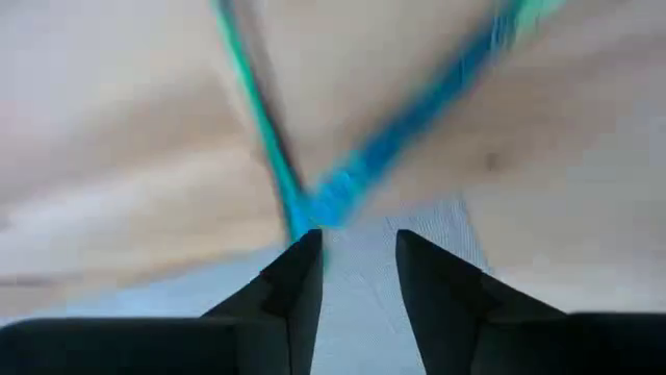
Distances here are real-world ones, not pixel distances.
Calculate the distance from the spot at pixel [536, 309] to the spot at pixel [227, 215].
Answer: 14.4cm
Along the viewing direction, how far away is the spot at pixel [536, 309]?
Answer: 5.8cm
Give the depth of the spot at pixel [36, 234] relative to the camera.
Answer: 23.9cm
